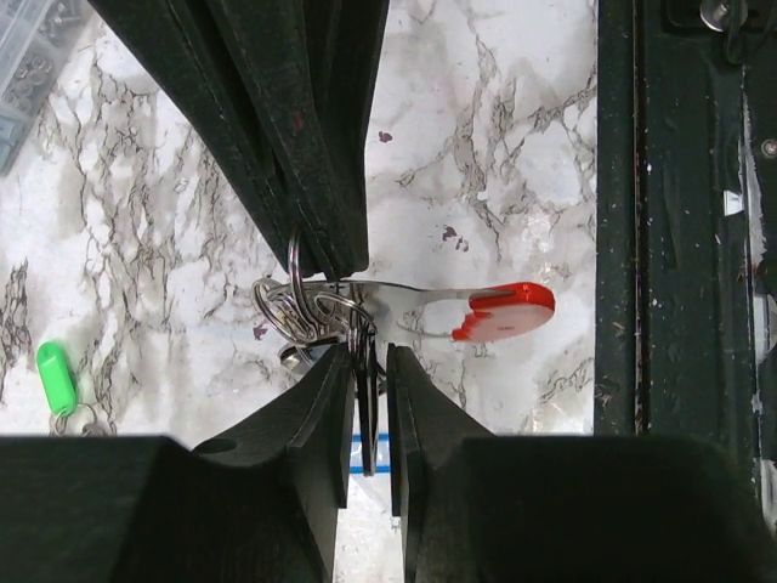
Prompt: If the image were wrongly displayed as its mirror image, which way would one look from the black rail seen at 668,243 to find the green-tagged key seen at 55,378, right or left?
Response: Right.

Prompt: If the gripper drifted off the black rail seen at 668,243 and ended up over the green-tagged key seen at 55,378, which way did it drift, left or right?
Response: Left.

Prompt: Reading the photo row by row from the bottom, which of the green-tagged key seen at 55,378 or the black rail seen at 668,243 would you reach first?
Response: The green-tagged key.

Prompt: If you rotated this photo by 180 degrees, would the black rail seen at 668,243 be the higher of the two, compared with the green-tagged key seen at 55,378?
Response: No.

